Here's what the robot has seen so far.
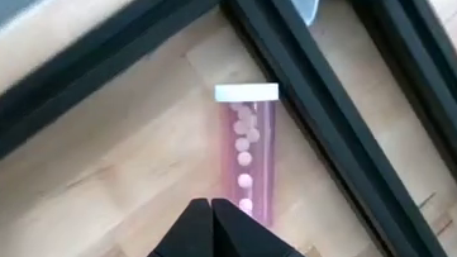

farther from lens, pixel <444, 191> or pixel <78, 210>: pixel <444, 191>
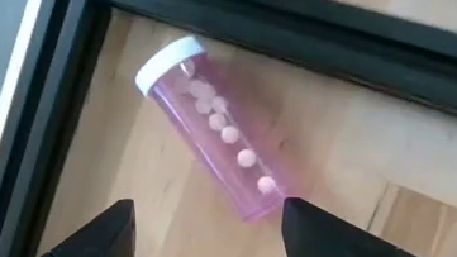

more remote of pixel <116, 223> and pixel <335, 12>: pixel <335, 12>
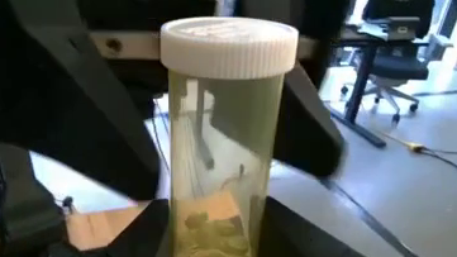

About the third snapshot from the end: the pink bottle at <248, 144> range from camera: 7.6 in
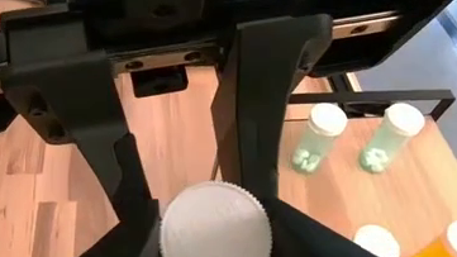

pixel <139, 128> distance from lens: 21.3 in
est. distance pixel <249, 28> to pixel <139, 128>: 16.9 in
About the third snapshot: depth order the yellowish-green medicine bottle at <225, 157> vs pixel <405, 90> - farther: pixel <405, 90>
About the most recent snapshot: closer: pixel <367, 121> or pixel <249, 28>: pixel <249, 28>
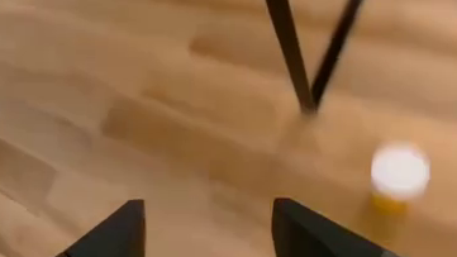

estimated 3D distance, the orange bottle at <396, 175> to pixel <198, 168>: 5.7 in
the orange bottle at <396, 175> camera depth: 8.4 in
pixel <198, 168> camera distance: 12.3 in
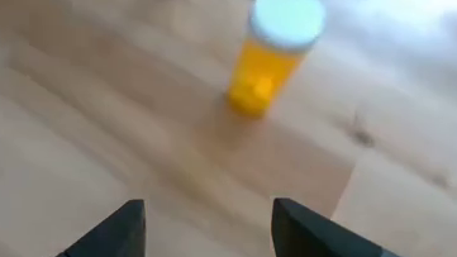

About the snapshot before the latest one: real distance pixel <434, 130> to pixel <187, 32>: 8.1 in
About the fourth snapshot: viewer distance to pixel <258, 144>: 5.5 in
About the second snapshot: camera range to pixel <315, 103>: 5.9 in
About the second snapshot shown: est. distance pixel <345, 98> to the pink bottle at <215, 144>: 1.9 in
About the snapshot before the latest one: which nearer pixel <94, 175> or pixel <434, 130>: pixel <434, 130>
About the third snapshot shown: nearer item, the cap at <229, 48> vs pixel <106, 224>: the cap at <229, 48>
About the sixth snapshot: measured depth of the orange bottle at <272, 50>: 5.9 in
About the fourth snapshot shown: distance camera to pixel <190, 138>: 21.4 in
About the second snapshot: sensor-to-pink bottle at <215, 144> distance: 5.9 in
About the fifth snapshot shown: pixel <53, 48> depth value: 15.7 in
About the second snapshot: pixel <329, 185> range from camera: 5.9 in
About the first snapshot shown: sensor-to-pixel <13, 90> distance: 5.8 in
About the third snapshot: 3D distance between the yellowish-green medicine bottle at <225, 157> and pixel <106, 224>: 25.9 in
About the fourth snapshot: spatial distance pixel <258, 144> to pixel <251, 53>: 1.2 in
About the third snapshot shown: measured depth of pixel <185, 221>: 3.8 in
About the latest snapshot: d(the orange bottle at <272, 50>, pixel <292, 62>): 0.5 in
